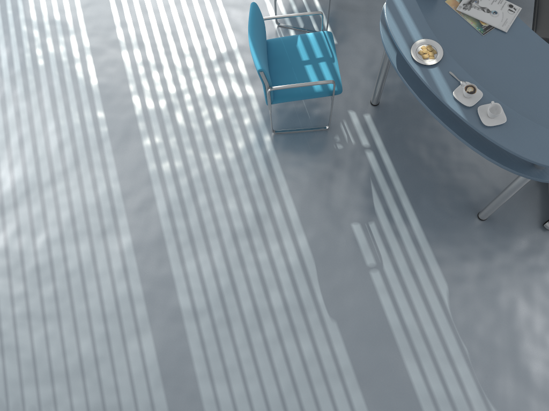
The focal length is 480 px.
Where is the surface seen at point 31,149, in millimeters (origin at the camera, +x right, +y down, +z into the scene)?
(-1699, -391, 3322)

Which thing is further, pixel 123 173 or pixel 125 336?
pixel 123 173

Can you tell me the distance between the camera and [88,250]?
9.98ft

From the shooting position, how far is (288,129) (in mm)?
3279

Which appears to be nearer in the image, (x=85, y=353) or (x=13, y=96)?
(x=85, y=353)

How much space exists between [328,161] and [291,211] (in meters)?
0.43

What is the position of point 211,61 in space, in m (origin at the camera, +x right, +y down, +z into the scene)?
(-0.47, -1.07, 3.52)

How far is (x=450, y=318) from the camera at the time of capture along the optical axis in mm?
2797

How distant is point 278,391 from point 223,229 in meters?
1.03

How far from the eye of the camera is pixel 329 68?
297 cm

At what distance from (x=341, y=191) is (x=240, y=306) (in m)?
0.98

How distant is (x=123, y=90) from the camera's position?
347 centimetres

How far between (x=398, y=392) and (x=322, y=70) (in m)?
1.96

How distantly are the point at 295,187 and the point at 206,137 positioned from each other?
73 cm

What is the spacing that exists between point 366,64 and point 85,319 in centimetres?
257

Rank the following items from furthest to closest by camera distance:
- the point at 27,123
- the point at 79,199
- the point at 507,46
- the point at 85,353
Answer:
1. the point at 27,123
2. the point at 79,199
3. the point at 85,353
4. the point at 507,46

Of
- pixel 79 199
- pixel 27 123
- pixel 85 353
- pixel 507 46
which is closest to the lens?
pixel 507 46

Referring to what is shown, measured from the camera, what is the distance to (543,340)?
8.96ft

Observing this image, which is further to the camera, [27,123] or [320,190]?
[27,123]

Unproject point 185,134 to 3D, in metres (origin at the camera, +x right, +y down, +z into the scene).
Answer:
(-0.62, -0.49, 3.31)

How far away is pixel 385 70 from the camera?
296 centimetres

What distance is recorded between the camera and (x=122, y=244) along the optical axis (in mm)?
3047

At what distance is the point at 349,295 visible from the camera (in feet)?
9.41
